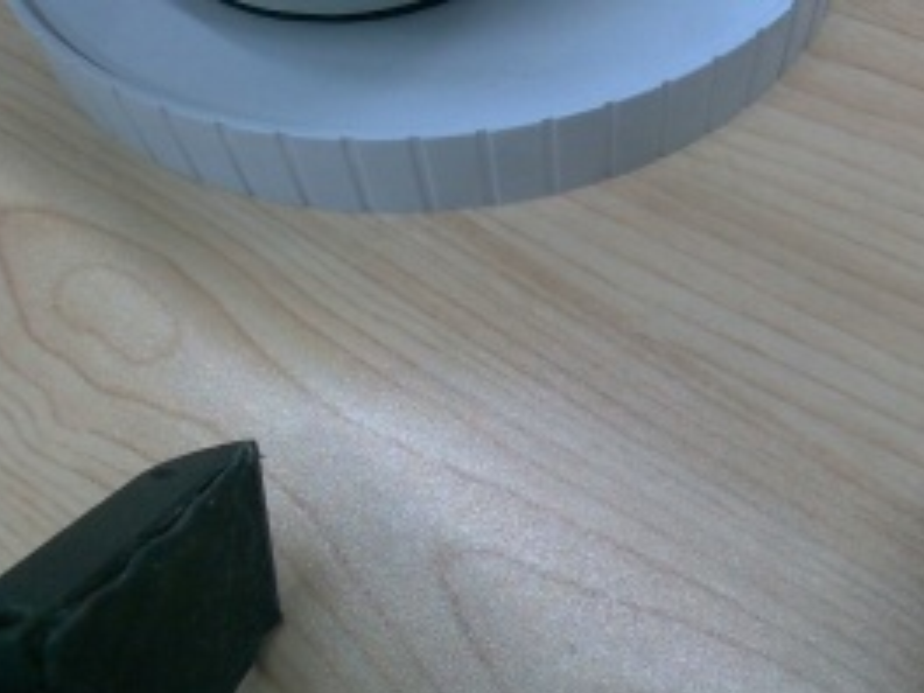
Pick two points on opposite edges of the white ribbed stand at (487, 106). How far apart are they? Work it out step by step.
True size ≈ 11.6 cm
Edge pixels: (78, 106), (747, 106)
Apparent size = 747 - 78 = 669 px
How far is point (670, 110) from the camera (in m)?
0.123
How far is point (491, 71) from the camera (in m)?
0.121
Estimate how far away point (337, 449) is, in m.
0.106
